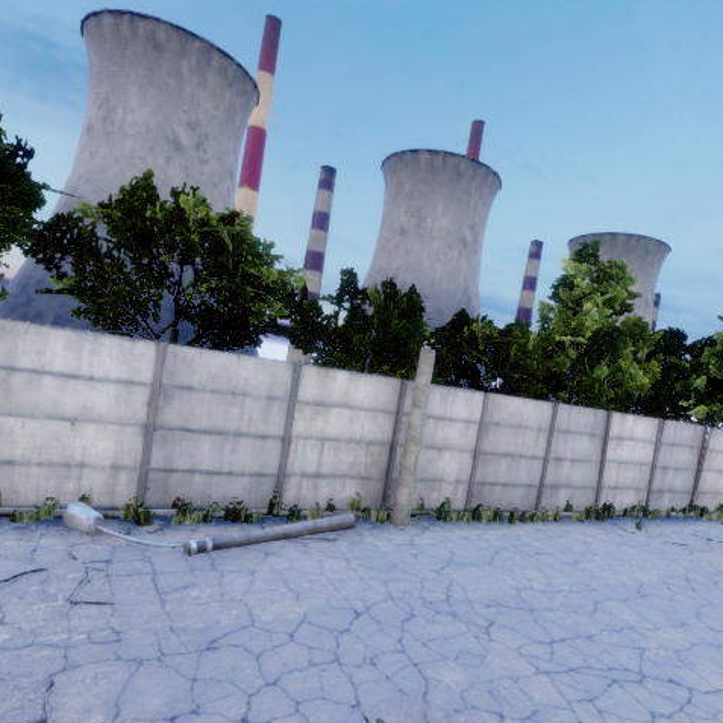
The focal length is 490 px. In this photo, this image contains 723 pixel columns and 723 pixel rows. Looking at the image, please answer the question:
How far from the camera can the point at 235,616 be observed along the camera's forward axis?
23.9ft

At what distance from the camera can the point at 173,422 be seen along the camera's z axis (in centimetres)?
1125

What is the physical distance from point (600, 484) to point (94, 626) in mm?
15881

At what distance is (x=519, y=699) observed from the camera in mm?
5998

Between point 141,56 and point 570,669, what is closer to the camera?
point 570,669

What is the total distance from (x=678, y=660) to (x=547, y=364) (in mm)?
12383

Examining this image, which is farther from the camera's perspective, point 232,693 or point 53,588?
point 53,588

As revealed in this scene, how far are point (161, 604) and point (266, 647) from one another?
1.89m

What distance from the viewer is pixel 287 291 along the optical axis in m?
17.7

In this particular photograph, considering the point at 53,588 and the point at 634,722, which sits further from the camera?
the point at 53,588

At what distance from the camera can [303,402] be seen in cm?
1234

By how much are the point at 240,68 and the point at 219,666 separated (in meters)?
86.4

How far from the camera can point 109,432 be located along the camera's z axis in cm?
1078

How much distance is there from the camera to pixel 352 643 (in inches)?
271

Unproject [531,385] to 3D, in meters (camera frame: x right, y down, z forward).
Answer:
(6.85, 1.03, 18.79)

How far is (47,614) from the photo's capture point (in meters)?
6.81

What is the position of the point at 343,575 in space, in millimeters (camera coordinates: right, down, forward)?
(-316, 4108, 9079)

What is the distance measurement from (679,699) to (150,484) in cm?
1065

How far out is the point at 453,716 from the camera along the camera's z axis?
5.48 meters

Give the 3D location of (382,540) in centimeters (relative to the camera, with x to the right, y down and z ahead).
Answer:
(54, 425, 1116)

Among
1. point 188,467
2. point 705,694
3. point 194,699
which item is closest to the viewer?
point 194,699

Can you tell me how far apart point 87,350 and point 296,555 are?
5968 mm

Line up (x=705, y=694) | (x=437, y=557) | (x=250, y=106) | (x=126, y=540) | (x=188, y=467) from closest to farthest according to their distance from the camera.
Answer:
(x=705, y=694)
(x=126, y=540)
(x=437, y=557)
(x=188, y=467)
(x=250, y=106)
